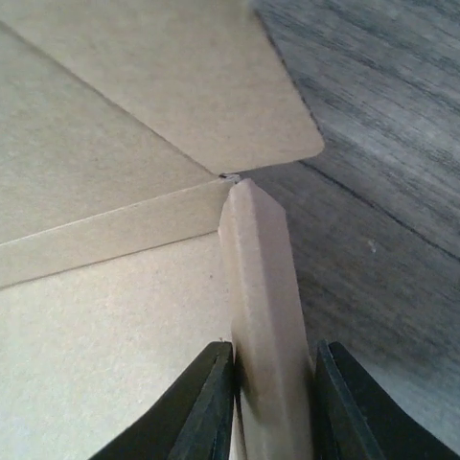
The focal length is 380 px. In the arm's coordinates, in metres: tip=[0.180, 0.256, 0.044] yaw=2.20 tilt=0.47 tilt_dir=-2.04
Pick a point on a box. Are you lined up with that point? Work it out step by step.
Box: at (118, 114)
Going straight down, the gripper lands at: (274, 364)
Offset right in the picture ≈ -0.018 m
Offset up in the picture ≈ 0.054 m
Picture right, in the arm's axes = (cos(yaw), sin(yaw)) = (cos(2.20), sin(2.20)) = (-0.589, 0.808)
Picture up, in the arm's axes = (-sin(yaw), cos(yaw)) = (-0.808, -0.589)
Move = offset right · picture right + offset up · picture up = -0.018 · (-0.589, 0.808) + 0.054 · (-0.808, -0.589) = (-0.033, -0.046) m
New position = tip + move = (0.180, 0.256) + (-0.033, -0.046) = (0.147, 0.210) m
Length of the move = √((-0.033)² + (-0.046)²) = 0.057 m
Lined up (within 0.02 m)? 0.057 ≥ 0.02, so no
